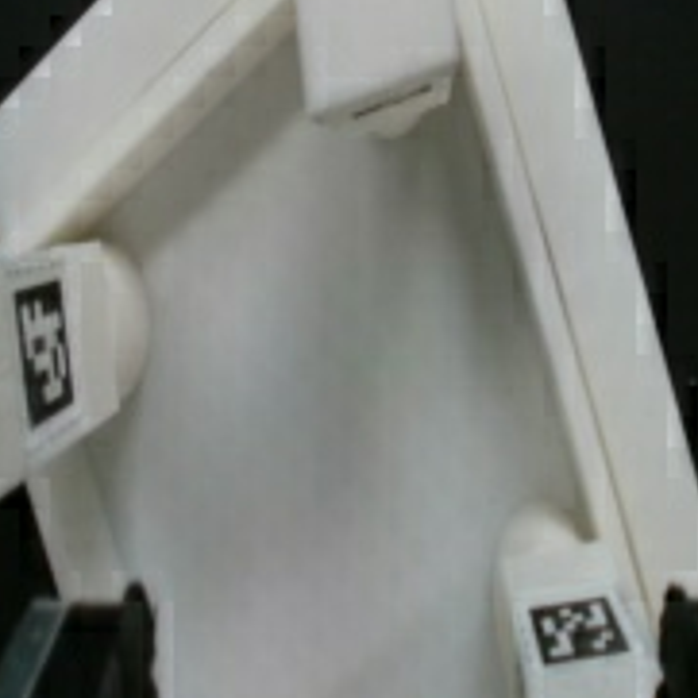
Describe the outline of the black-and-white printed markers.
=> Roughly square
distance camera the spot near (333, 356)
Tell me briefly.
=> 21.8 centimeters or so.
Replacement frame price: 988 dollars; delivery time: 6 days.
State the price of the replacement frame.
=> The replacement frame costs 988 dollars.
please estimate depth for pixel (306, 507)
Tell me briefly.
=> Maybe 22.3 centimeters.
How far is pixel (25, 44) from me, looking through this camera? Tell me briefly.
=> 21.9 centimeters or so.
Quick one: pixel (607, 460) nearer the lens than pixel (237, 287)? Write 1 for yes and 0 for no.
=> 1
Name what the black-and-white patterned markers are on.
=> The white blocks
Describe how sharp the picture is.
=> Blurry and low resolution
